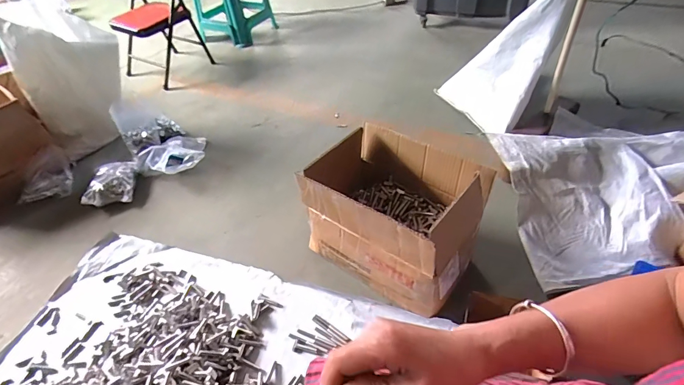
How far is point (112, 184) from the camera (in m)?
1.16
